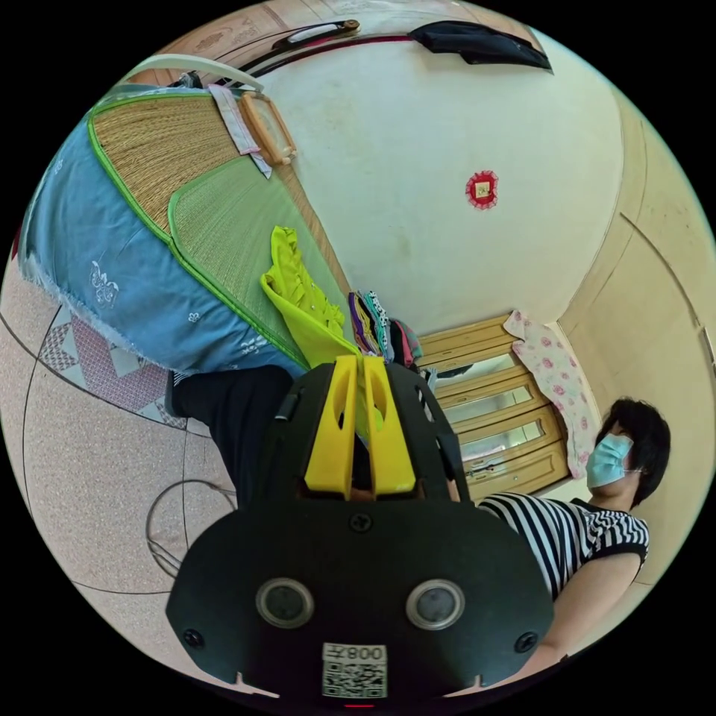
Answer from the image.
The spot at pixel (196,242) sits 0.27 m from the camera.
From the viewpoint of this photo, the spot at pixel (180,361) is 0.41 m away.
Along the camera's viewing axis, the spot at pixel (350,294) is 1.50 m out.
